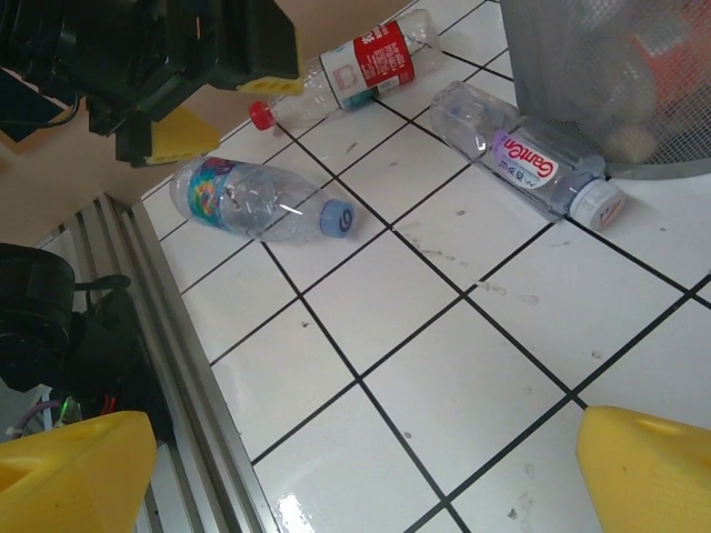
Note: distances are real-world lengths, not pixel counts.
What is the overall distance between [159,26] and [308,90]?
28.1 centimetres

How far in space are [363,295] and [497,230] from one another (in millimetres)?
119

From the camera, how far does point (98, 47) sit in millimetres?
220

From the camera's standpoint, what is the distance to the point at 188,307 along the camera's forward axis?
1.401 ft

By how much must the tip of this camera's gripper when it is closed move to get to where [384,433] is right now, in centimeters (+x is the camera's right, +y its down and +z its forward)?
(1.8, 7.4, 20.0)

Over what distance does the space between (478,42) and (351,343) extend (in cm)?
38.3

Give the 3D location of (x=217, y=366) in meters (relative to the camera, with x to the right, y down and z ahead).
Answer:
(-0.118, 0.082, 0.374)

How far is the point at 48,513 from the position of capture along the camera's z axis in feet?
0.208

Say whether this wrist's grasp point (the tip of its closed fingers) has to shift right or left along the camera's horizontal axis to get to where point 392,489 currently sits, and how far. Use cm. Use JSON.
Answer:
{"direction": "right", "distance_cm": 2.1}

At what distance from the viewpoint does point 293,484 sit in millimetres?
295

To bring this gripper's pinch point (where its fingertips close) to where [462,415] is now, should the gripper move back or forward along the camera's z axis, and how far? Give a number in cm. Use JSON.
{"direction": "forward", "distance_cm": 18.8}

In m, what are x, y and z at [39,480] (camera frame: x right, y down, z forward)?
(-0.046, 0.030, 0.063)

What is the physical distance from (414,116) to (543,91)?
17.0 centimetres

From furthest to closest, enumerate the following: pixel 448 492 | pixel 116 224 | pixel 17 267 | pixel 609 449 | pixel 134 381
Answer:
pixel 116 224
pixel 134 381
pixel 17 267
pixel 448 492
pixel 609 449

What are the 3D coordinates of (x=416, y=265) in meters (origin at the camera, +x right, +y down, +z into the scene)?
(0.050, -0.004, 0.359)

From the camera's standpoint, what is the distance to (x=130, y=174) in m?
0.620

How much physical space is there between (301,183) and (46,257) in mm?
210

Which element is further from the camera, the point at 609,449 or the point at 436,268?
the point at 436,268

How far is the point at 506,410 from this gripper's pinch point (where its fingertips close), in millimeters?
210

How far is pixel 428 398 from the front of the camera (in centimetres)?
29.5

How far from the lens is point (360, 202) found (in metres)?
0.422

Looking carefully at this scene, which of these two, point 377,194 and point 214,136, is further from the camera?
point 377,194

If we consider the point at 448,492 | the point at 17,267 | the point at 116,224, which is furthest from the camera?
the point at 116,224

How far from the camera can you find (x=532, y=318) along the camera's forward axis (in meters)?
0.300

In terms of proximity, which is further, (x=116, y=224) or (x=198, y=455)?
(x=116, y=224)

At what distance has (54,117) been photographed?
21.03 inches

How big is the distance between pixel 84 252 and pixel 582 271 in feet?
1.812
